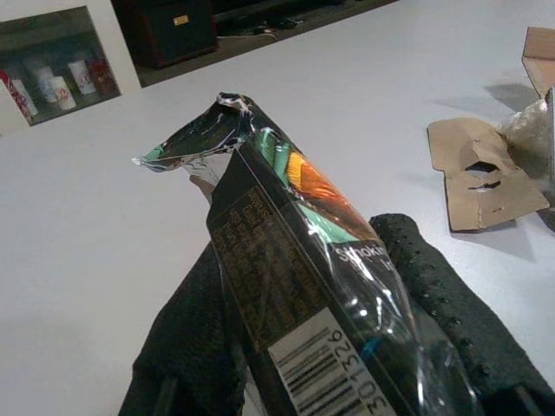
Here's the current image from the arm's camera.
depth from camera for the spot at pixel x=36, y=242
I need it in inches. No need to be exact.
About 10 in
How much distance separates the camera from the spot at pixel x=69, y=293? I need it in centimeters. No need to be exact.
About 21 cm
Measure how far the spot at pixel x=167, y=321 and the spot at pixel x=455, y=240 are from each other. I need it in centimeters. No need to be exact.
About 20 cm
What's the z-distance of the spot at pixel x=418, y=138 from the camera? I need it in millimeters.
About 319 mm
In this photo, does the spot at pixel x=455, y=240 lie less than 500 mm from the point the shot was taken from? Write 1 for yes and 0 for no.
1
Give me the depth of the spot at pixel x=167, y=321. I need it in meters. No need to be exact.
About 0.06 m
